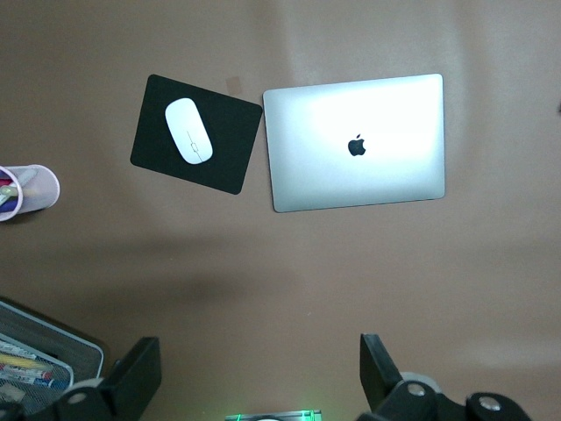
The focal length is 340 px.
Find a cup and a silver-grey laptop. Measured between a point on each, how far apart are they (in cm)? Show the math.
Cup: at (31, 189), depth ≈ 57.1 cm
Silver-grey laptop: at (351, 144), depth ≈ 58.8 cm
Gap in the image plane ≈ 55.1 cm
Depth gap = 58.8 − 57.1 = 1.7 cm
Straight-line distance = √(gap in the image plane² + depth gap²) = √(55.1² + 1.7²) = 55.1 cm
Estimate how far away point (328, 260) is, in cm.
62.9
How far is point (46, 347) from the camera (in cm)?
62.9
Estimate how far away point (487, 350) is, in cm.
64.8
